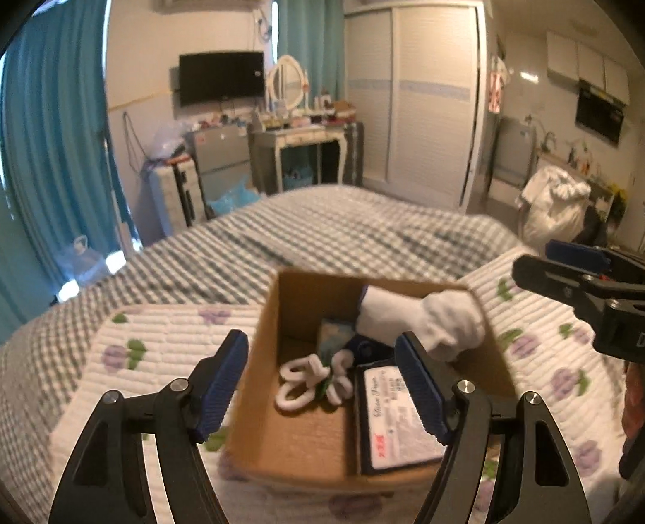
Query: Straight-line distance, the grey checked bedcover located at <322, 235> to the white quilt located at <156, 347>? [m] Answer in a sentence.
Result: The distance is about 0.346 meters.
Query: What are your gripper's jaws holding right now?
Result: Nothing; they look open and empty.
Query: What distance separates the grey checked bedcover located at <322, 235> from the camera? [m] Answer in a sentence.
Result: It's about 0.488 meters away.
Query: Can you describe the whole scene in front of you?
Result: I see a bedroom with an open cardboard box of assorted items sitting on a bed, which has a checked cover and a floral quilted layer. Behind it are blue curtains, a dark wall-mounted screen, a white vanity with a mirror, and a white wardrobe with sliding doors. My gripper's dark jaws are open in the foreground, and another similar gripper is partly visible at the right.
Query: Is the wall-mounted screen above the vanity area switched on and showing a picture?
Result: No, that screen is dark.
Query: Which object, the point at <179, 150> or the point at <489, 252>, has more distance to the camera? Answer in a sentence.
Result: The point at <179, 150> is farther.
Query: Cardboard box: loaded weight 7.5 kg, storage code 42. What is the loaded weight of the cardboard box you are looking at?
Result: The cardboard box's loaded weight is 7.5 kg.
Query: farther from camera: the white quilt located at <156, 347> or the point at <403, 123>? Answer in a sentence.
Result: The point at <403, 123> is further.
